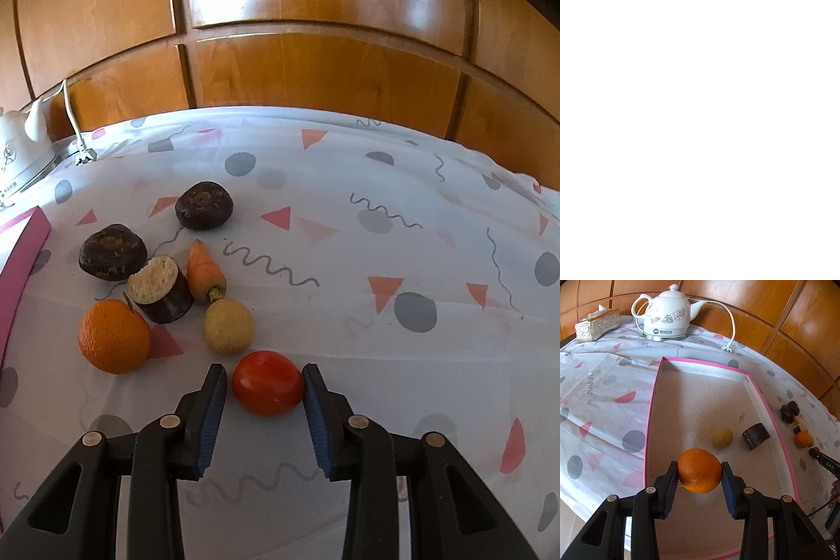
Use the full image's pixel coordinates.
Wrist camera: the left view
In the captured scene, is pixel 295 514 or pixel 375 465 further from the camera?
pixel 295 514

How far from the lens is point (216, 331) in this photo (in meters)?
0.12

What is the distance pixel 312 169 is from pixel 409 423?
8.71 inches

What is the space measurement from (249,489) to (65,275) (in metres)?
0.20

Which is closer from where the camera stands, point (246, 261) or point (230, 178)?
point (246, 261)

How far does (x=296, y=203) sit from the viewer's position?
21.4 centimetres

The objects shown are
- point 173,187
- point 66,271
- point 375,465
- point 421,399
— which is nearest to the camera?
point 375,465

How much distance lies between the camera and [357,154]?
233mm

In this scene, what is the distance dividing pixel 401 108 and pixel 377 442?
0.39m

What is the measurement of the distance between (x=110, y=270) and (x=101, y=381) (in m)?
0.07

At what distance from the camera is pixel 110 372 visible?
0.11m

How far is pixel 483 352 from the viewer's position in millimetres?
129

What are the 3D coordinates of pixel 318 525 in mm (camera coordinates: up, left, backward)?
(-104, -19, -76)

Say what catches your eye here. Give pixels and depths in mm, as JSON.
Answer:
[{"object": "tomato", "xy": [267, 383], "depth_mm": 101}]

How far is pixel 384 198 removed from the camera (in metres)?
0.22

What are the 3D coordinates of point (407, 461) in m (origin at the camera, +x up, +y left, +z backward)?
(-0.053, -0.039, -0.059)

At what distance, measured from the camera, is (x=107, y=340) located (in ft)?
0.33

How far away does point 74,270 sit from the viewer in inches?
6.44
